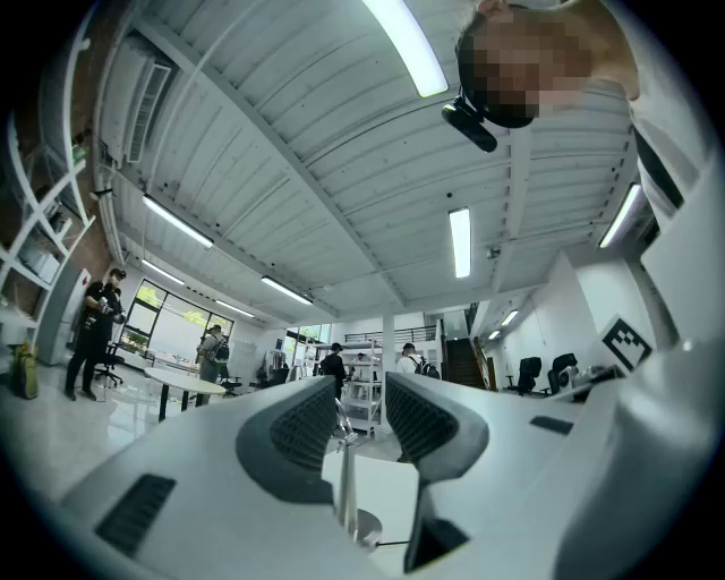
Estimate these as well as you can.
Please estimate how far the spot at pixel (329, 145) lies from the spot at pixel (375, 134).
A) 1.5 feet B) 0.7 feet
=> A
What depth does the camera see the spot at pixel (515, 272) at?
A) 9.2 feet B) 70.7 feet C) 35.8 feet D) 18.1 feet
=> A
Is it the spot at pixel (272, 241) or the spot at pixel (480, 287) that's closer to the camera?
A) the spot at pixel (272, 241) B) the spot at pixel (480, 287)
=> A
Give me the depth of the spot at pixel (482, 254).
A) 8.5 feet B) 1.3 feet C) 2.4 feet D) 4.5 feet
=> A
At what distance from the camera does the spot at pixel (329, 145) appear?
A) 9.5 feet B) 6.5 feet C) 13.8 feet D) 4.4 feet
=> D
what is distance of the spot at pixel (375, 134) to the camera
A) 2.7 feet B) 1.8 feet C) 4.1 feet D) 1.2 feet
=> C
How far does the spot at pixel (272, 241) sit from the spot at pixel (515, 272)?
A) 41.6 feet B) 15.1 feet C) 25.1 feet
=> B
